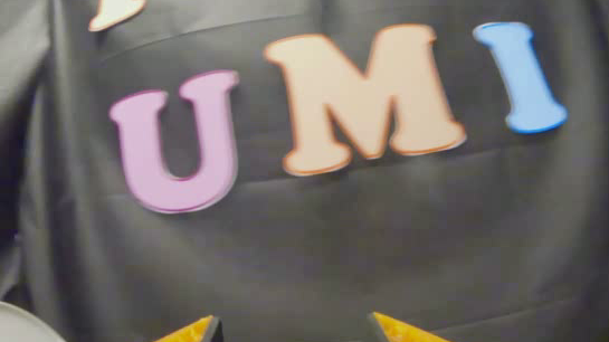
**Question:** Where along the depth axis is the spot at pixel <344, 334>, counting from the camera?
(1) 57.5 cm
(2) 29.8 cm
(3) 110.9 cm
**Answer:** 1

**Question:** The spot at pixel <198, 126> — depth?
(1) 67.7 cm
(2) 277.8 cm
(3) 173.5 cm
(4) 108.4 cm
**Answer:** 1

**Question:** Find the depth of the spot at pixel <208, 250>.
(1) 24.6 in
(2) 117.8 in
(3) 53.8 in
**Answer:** 1

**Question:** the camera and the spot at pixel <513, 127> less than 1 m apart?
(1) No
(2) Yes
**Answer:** 2

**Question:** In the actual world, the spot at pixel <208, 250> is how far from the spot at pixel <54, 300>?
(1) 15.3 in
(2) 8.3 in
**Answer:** 1

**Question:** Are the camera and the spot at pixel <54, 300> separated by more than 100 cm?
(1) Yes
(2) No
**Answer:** 2

